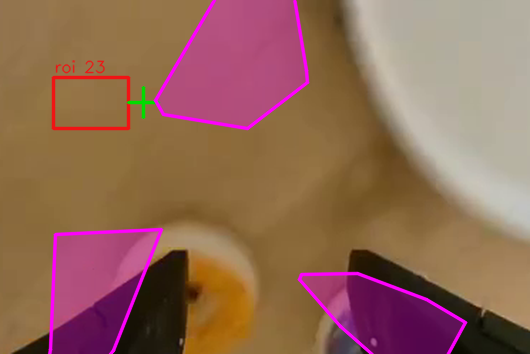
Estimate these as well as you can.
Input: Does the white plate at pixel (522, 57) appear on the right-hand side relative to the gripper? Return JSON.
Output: {"result": true}
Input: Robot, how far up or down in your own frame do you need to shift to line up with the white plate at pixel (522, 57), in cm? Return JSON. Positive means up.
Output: {"up_cm": 4.5}
